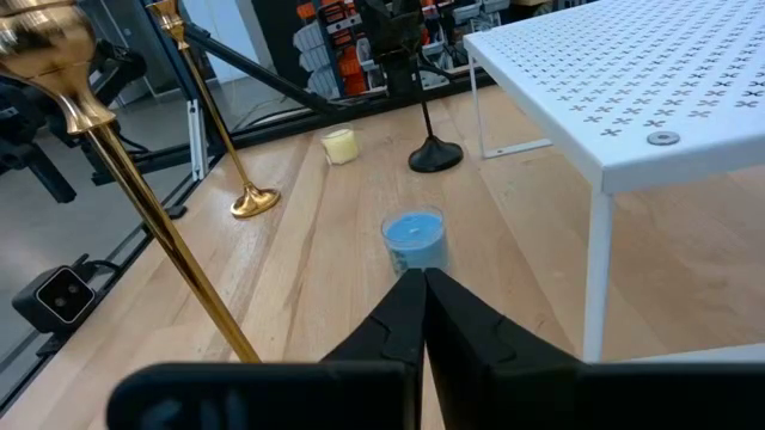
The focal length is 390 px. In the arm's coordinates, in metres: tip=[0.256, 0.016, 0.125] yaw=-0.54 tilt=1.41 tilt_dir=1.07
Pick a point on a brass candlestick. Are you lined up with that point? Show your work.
Brass candlestick: pixel (46, 30)
Spot straight below the gripper: below the picture
Offset right in the picture ≈ -0.096 m
Offset up in the picture ≈ 0.050 m
Picture right, in the arm's axes = (cos(yaw), sin(yaw)) = (cos(-0.54), sin(-0.54)) = (0.858, -0.514)
Picture up, in the arm's axes = (-sin(yaw), cos(yaw)) = (0.514, 0.858)
Move = offset right × picture right + offset up × picture up = -0.096 × (0.858, -0.514) + 0.050 × (0.514, 0.858) = (-0.057, 0.092) m
Goal = tip + move = (0.256, 0.016) + (-0.057, 0.092) = (0.199, 0.108) m
Distance to move = √((-0.057)² + 0.092²) = 0.108 m
Lined up (within 0.02 m)? 0.108 ≥ 0.02, so no
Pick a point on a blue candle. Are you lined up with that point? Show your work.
Blue candle: pixel (412, 231)
Spot straight below the gripper: below the picture
Offset right in the picture ≈ -0.011 m
Offset up in the picture ≈ 0.176 m
Picture right, in the arm's axes = (cos(yaw), sin(yaw)) = (cos(-0.54), sin(-0.54)) = (0.858, -0.514)
Picture up, in the arm's axes = (-sin(yaw), cos(yaw)) = (0.514, 0.858)
Move = offset right × picture right + offset up × picture up = -0.011 × (0.858, -0.514) + 0.176 × (0.514, 0.858) = (0.081, 0.157) m
Goal = tip + move = (0.256, 0.016) + (0.081, 0.157) = (0.337, 0.173) m
Distance to move = √(0.081² + 0.157²) = 0.177 m
Lined up (within 0.02 m)? 0.177 ≥ 0.02, so no
